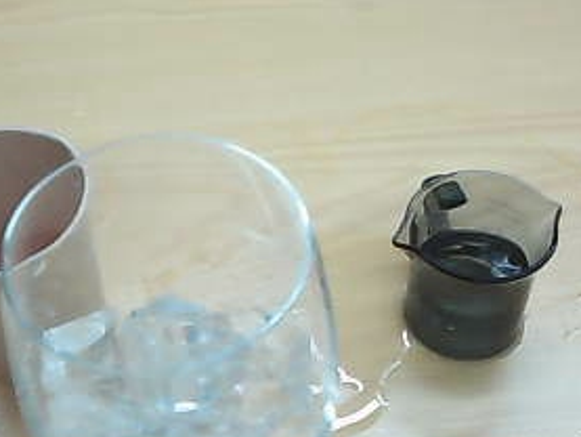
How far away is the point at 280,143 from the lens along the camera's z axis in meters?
0.498

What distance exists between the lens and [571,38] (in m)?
0.550

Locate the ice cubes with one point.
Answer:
(168, 387)

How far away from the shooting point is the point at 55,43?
55.7cm

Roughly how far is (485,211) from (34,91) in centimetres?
26.7

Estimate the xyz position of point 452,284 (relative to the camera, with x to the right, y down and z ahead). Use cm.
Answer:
(6.2, 2.6, 37.0)

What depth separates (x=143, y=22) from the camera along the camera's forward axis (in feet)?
1.869

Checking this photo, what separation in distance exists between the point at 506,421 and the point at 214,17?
30.3 cm

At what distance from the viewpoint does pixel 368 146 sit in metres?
0.496

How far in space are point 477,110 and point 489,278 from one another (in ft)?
0.555

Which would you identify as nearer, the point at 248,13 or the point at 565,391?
the point at 565,391

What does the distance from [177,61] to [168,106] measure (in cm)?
3.7

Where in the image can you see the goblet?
(168,238)

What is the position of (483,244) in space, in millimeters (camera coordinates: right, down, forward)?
(81, 11, 404)

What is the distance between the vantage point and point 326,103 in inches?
20.37

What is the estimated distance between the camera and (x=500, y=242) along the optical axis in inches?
15.73

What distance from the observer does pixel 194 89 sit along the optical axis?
1.735ft
